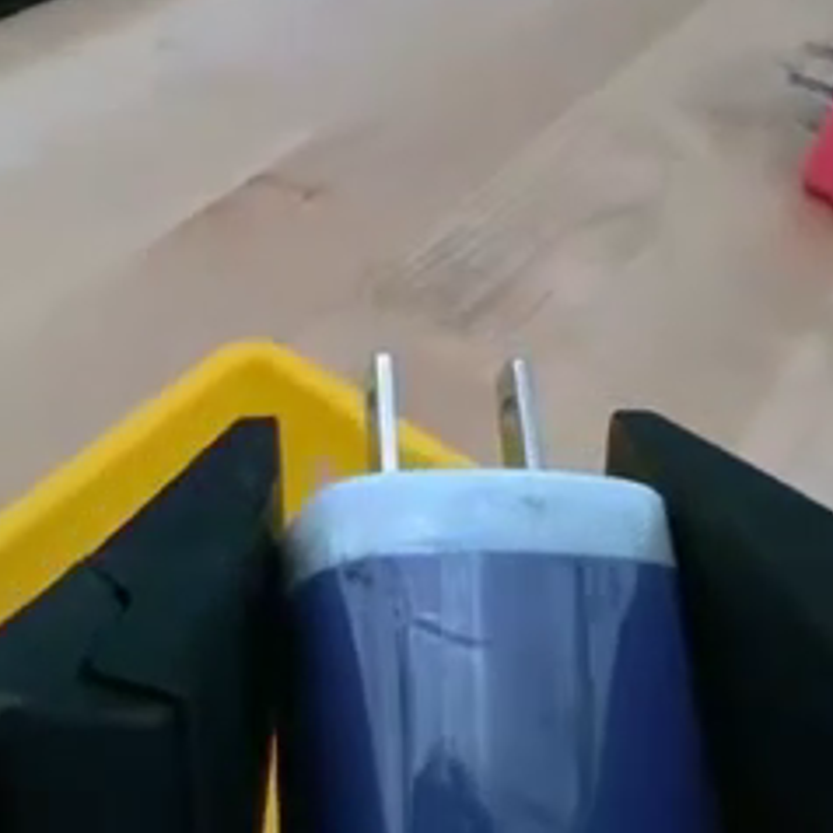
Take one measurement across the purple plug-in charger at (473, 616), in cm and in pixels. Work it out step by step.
True span: about 2.7 cm
Edge pixels: (295, 616), (677, 616)
Span in the image = 677 - 295 = 382 px
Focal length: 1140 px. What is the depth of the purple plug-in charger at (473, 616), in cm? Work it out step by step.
Distance from the camera = focal length * true span / span in the image = 1140 * 2.7 / 382 = 8.1 cm
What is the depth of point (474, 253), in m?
0.295
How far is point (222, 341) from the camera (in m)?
0.260
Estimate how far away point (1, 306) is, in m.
0.261
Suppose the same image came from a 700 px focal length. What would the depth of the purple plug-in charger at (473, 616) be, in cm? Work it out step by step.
Distance from the camera = focal length * true span / span in the image = 700 * 2.7 / 382 = 4.9 cm
